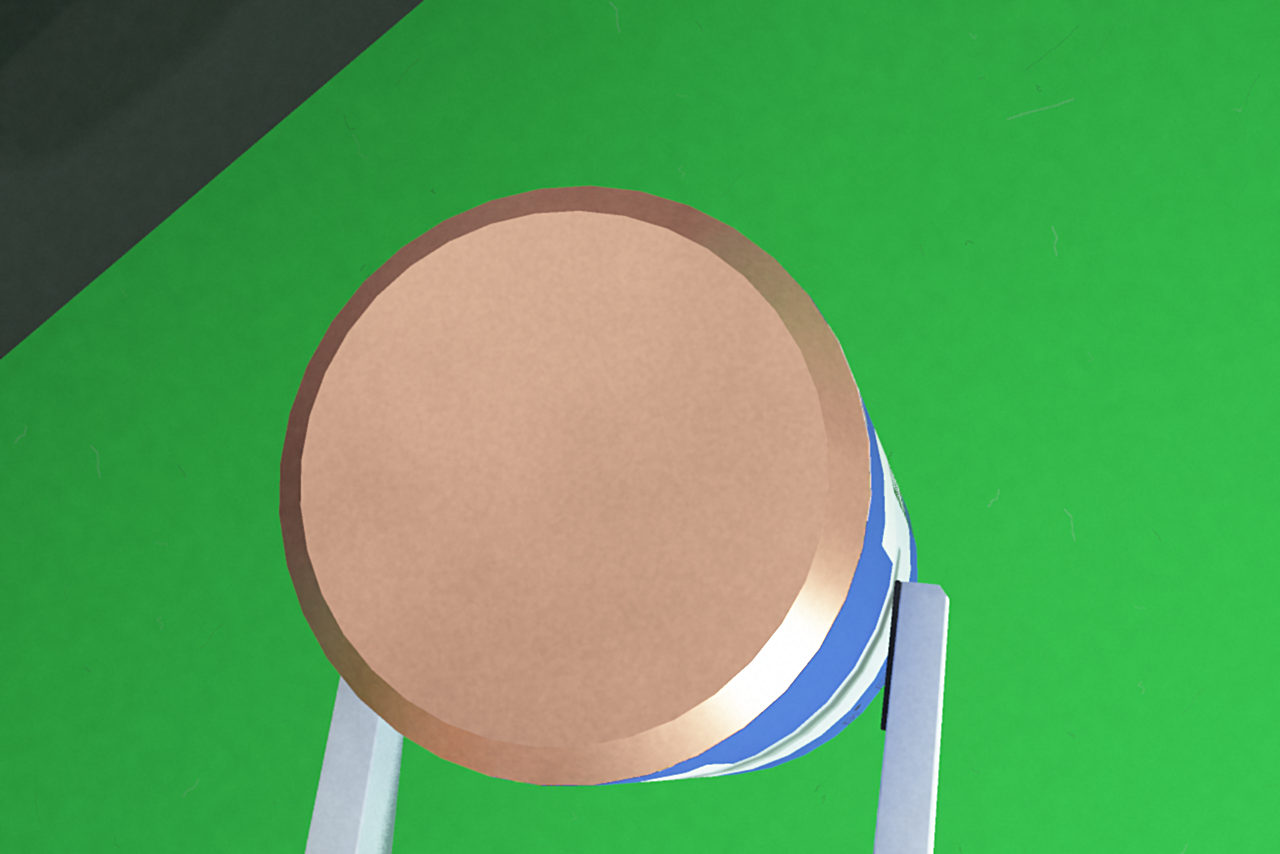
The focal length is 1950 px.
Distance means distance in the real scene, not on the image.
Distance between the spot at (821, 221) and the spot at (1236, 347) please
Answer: approx. 112 mm
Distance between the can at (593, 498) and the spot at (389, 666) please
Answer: approx. 28 mm
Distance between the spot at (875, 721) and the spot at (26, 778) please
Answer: approx. 216 mm
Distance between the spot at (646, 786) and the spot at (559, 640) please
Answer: approx. 298 mm
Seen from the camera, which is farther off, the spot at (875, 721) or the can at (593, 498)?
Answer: the spot at (875, 721)
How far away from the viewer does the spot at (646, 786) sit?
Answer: approx. 496 mm
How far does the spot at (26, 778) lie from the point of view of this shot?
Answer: approx. 496 mm
